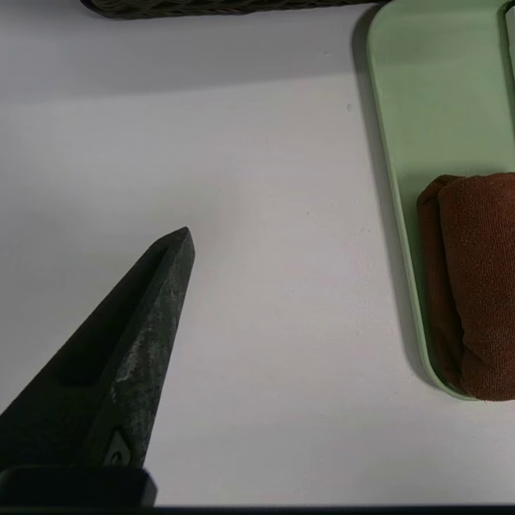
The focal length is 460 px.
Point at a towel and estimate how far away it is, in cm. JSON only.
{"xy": [499, 286], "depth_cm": 24.9}
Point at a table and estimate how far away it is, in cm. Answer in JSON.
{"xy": [157, 179], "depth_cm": 27.9}
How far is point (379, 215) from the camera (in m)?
0.301
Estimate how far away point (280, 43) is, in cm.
30.1
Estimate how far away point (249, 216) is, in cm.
28.7
